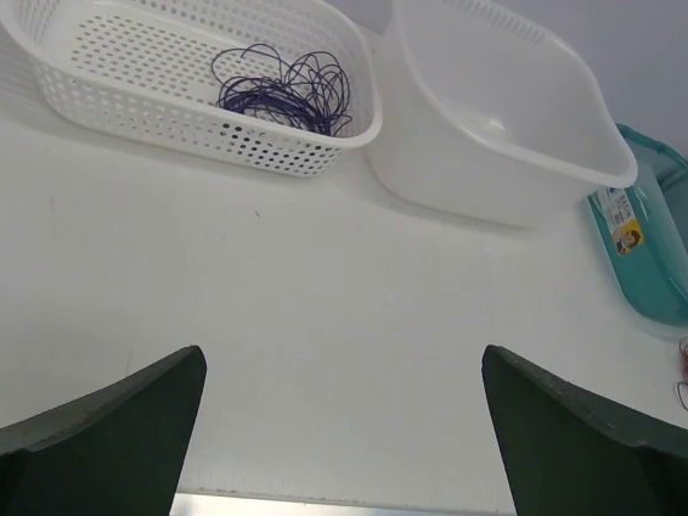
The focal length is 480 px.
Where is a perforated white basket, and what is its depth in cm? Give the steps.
Location: (120, 66)
Edges: (41, 88), (376, 88)
Span in the image = 376 - 41 = 335 px
True span ≈ 32.8 cm
Depth = focal length · true span / span in the image = 480 · 32.8 / 335 = 47.0 cm
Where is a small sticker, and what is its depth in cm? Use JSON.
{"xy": [624, 224], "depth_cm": 72.3}
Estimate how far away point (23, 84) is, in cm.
44.4
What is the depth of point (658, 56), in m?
0.791
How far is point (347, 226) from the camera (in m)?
0.540
